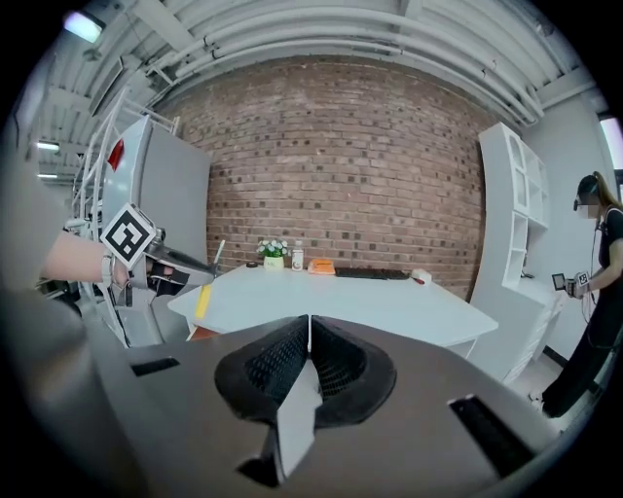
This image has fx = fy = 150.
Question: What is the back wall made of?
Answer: Brick

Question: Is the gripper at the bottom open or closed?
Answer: Closed, or nearly so

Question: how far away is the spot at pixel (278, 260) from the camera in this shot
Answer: 878 mm

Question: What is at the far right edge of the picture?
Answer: A person in dark clothes

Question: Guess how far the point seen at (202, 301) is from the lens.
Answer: 226 mm

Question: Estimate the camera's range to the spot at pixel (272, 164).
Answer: 882 mm

